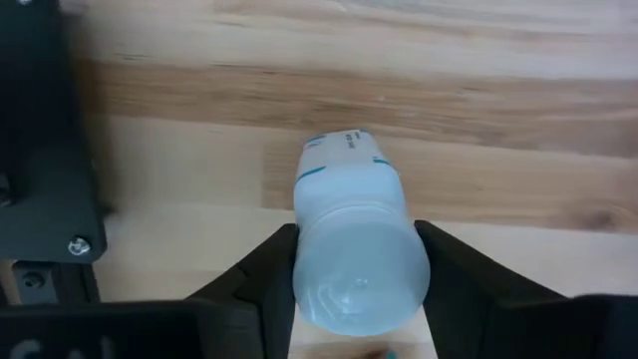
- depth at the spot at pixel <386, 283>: 8.5 cm
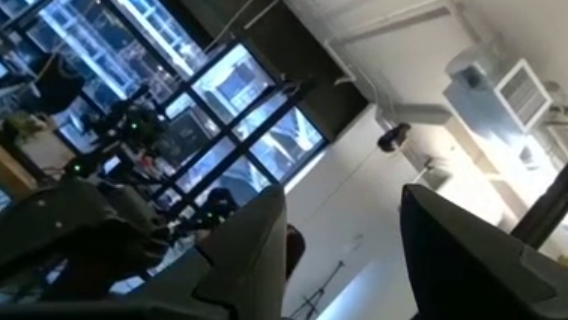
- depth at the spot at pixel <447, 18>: 341.8 cm
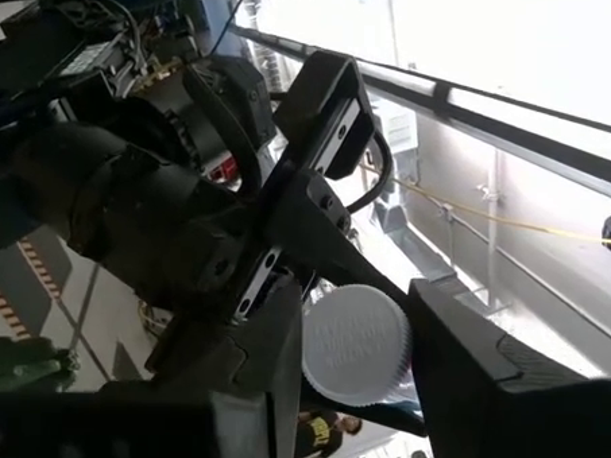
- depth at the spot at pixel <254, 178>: 18.2 cm
